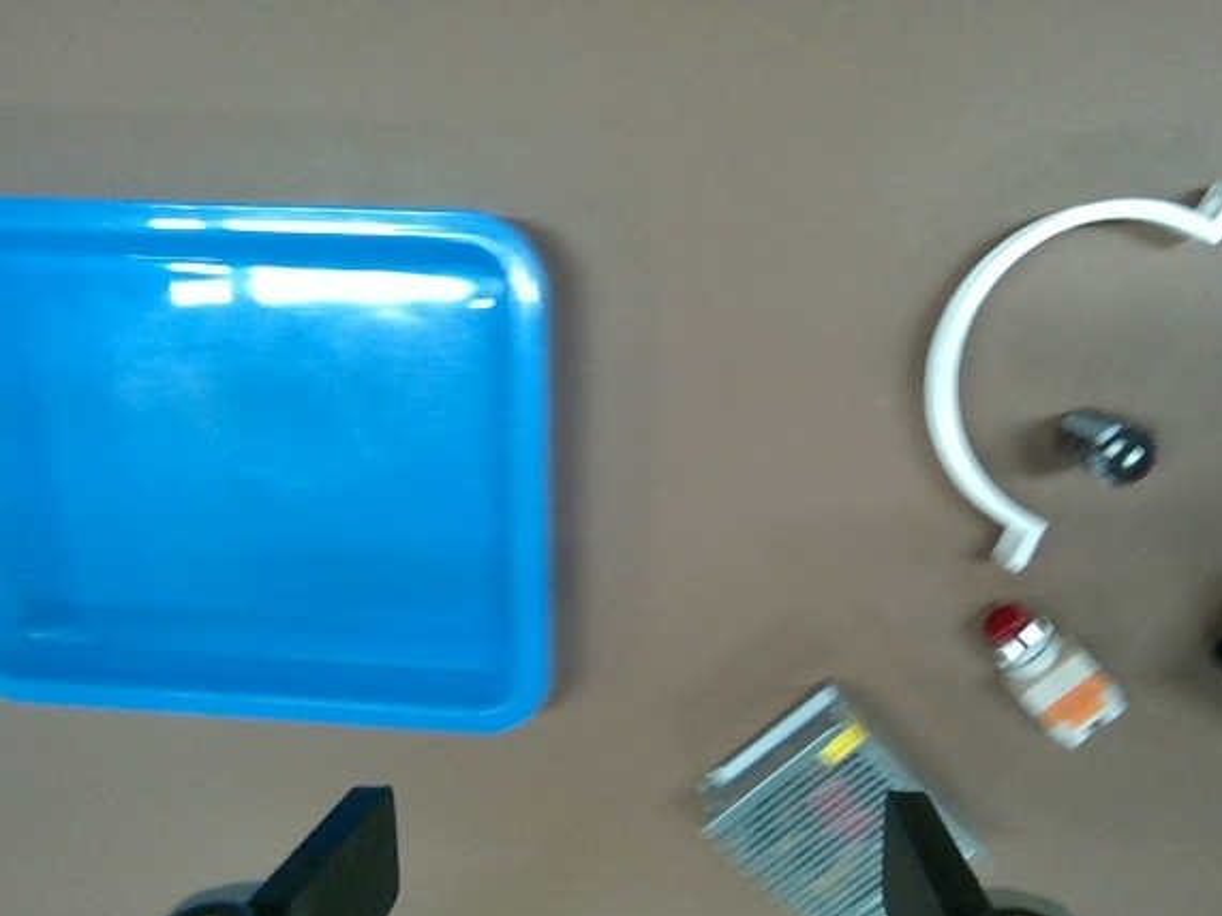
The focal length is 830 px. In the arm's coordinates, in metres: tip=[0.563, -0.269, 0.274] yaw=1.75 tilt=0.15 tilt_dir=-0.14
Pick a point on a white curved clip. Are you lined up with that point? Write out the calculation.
White curved clip: pixel (1205, 223)
Spot straight below the gripper: (696, 518)
Gap right in the image ≈ 0.229 m
Gap up in the image ≈ 0.138 m
Image right, in the arm's axes = (cos(yaw), sin(yaw)) = (cos(1.75), sin(1.75)) = (-0.178, 0.984)
Image up, in the arm's axes = (-sin(yaw), cos(yaw)) = (-0.984, -0.178)
Move = gap right × image right + gap up × image up = 0.229 × (-0.178, 0.984) + 0.138 × (-0.984, -0.178) = (-0.177, 0.201) m
Goal = tip + move = (0.563, -0.269) + (-0.177, 0.201) = (0.386, -0.068) m
Length of the move = √((-0.177)² + 0.201²) = 0.268 m
Lined up (within 0.02 m)? 0.268 ≥ 0.02, so no
